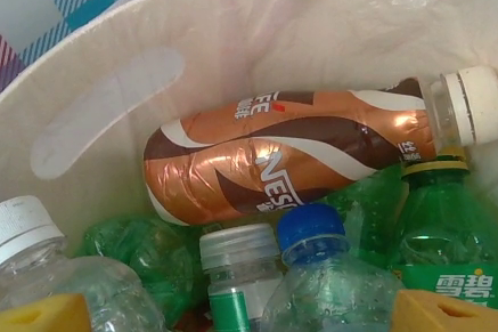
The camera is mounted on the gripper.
> Seen from the camera, to align the gripper with the white cap seen at column 17, row 224, should I move the white cap seen at column 17, row 224 left or right?
Right.
> From the camera's view, which side of the white cap seen at column 17, row 224 should you push, left or right, to slide it toward the blue cap seen at column 309, row 220?
Left.
